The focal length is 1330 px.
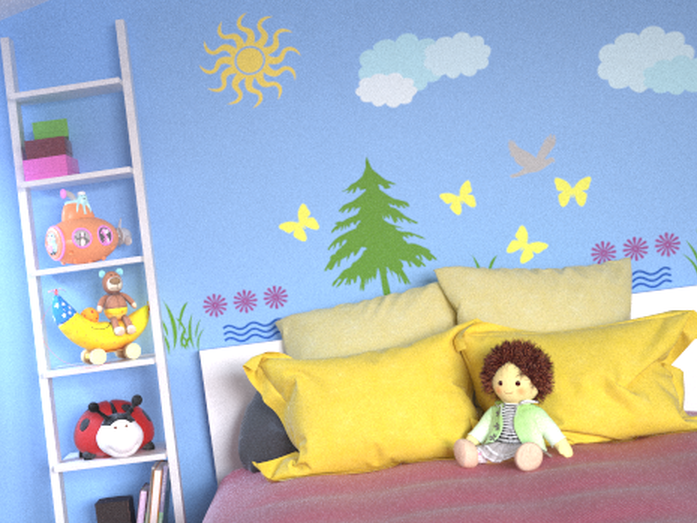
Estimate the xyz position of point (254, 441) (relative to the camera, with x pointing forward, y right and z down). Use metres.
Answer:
(3.84, -0.27, 0.52)

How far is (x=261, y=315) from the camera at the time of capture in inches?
166

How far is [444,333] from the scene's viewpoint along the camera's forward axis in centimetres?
367

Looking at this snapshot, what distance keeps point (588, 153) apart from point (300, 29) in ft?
3.17

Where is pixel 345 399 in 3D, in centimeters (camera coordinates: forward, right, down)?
(355, -1, 37)

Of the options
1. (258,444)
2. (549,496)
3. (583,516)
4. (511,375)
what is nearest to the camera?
(583,516)

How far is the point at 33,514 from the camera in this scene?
4.20 metres

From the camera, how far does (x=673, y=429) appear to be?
3.55 meters

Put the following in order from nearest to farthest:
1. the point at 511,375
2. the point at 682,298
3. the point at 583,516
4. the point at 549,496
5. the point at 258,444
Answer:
the point at 583,516, the point at 549,496, the point at 511,375, the point at 258,444, the point at 682,298

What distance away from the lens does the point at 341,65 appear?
422 centimetres

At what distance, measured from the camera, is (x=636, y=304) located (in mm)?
4170

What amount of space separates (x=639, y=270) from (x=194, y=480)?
1.54m

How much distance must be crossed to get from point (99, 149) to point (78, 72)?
0.25 m

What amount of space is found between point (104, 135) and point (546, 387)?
165 centimetres

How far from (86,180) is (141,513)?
1029mm

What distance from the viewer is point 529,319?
3.86 m

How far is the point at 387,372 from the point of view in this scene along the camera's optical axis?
358cm

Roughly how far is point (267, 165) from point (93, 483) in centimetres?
116

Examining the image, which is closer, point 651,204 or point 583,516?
point 583,516

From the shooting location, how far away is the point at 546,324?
385 cm

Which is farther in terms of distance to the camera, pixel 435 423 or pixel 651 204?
pixel 651 204

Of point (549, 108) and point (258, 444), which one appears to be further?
point (549, 108)

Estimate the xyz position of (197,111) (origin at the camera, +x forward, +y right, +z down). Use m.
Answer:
(4.21, -0.48, -0.47)
